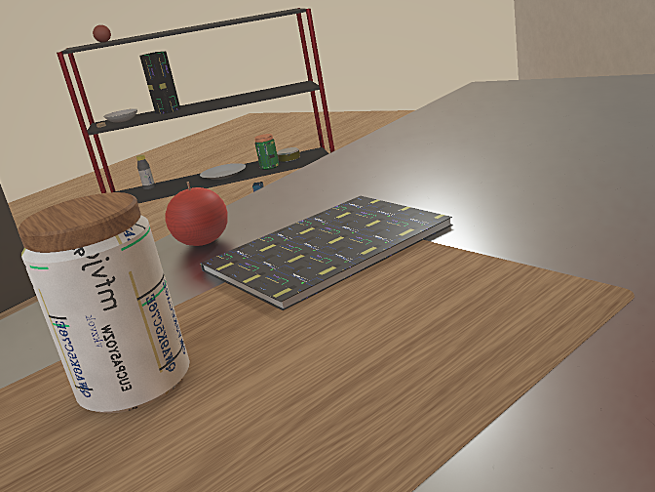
Along the viewing direction, how far away is the book at pixel (323, 250) (cm)?
69.7
From the camera, how far is the point at (91, 350) (cm)?
47.3
Which is at less depth: the point at (259, 288) or the jar at pixel (105, 301)?
jar at pixel (105, 301)
What's the distance to the point at (118, 214) from the camera position (cm)?
46.1
Which of the two, the point at (62, 214) or the point at (629, 243), is further from the camera?
point at (629, 243)
What's the spatial distance between the book at pixel (323, 250) and the jar at pixel (105, 301) (cm)?
28.0
How far away from the viewer does the point at (108, 232) sit (cm)?
45.5
